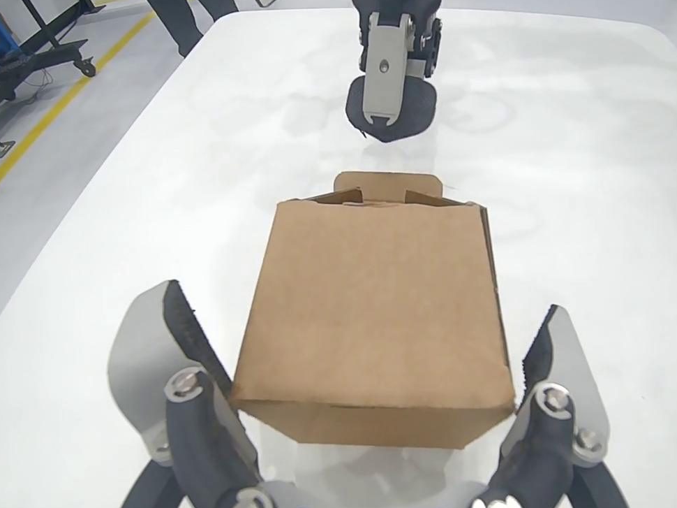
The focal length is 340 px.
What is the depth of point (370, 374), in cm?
9.4
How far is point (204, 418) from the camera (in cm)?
7.5
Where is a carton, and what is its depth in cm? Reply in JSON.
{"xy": [373, 308], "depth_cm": 10.5}
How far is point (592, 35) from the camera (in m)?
0.381
